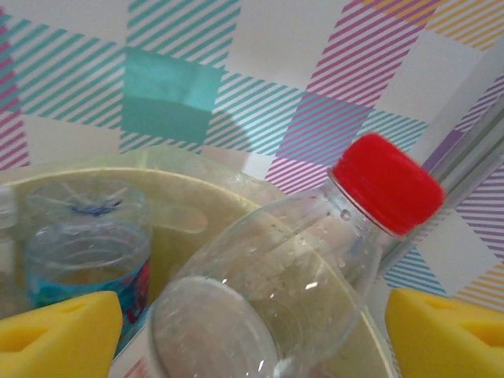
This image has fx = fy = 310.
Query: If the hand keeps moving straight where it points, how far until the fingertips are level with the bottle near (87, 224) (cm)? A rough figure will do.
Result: roughly 8cm
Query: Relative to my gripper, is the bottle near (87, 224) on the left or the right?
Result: left
